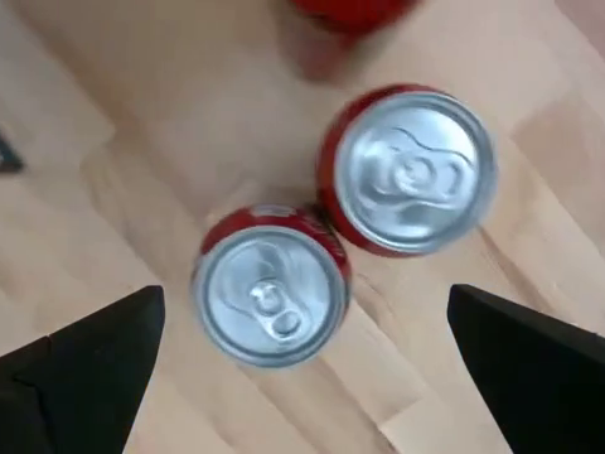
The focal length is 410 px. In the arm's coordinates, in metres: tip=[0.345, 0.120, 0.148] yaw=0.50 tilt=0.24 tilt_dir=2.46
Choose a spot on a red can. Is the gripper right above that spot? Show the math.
Red can: at (333, 42)
Spot straight below the gripper: (310, 266)
Offset right in the picture ≈ 0.013 m
Offset up in the picture ≈ 0.113 m
Picture right, in the arm's axes = (cos(yaw), sin(yaw)) = (cos(0.50), sin(0.50)) = (0.878, 0.479)
Picture up, in the arm's axes = (-sin(yaw), cos(yaw)) = (-0.479, 0.878)
Move = offset right × picture right + offset up × picture up = 0.013 × (0.878, 0.479) + 0.113 × (-0.479, 0.878) = (-0.043, 0.105) m
Target = tip + move = (0.345, 0.120) + (-0.043, 0.105) = (0.302, 0.225) m
Distance to move = √((-0.043)² + 0.105²) = 0.113 m
Lined up (within 0.02 m)? 0.113 ≥ 0.02, so no
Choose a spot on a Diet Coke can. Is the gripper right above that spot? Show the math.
Diet Coke can: at (271, 278)
Spot straight below the gripper: (310, 266)
Offset right in the picture ≈ -0.014 m
Offset up in the picture ≈ -0.004 m
Picture right, in the arm's axes = (cos(yaw), sin(yaw)) = (cos(0.50), sin(0.50)) = (0.878, 0.479)
Picture up, in the arm's axes = (-sin(yaw), cos(yaw)) = (-0.479, 0.878)
Move = offset right × picture right + offset up × picture up = -0.014 × (0.878, 0.479) + (-0.004) × (-0.479, 0.878) = (-0.010, -0.010) m
Target = tip + move = (0.345, 0.120) + (-0.010, -0.010) = (0.335, 0.110) m
Distance to move = √((-0.010)² + (-0.010)²) = 0.014 m
Lined up (within 0.02 m)? 0.014 < 0.02, so yes
